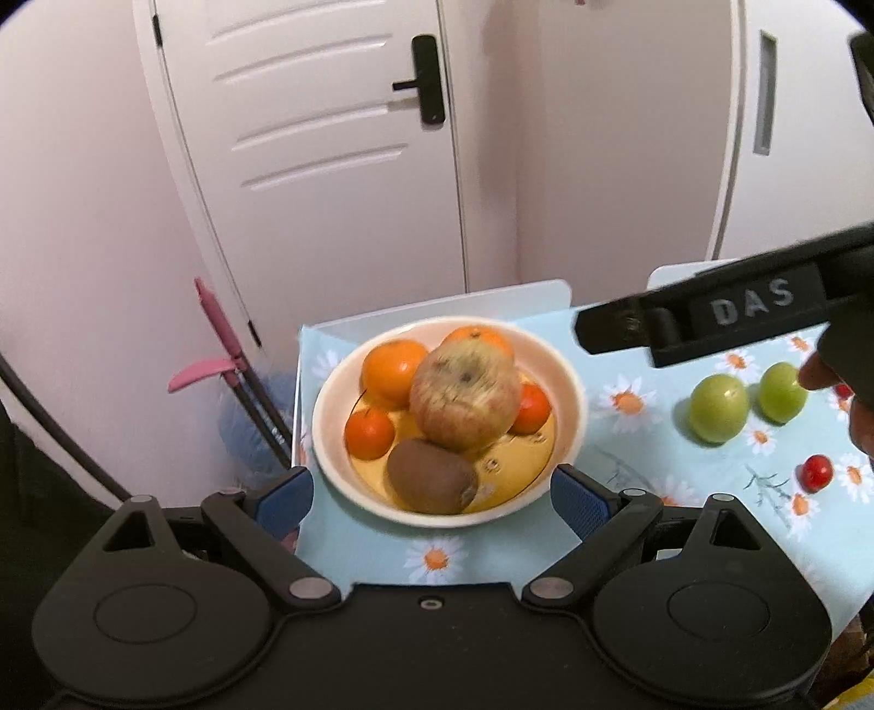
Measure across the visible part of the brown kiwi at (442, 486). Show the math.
Actual span ≈ 6.0 cm
Endpoints: (386, 463), (473, 499)
Apparent span = √((473 - 386)² + (499 - 463)²) = 94 px
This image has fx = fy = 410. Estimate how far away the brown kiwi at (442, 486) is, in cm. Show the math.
Distance from the camera = focal length × actual span / apparent span = 410 × 6.0 / 94 = 26.2 cm
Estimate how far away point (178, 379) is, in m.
0.47
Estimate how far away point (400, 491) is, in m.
0.25
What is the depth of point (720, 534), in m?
0.08
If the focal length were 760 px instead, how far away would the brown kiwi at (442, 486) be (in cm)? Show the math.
Distance from the camera = focal length × actual span / apparent span = 760 × 6.0 / 94 = 48.5 cm
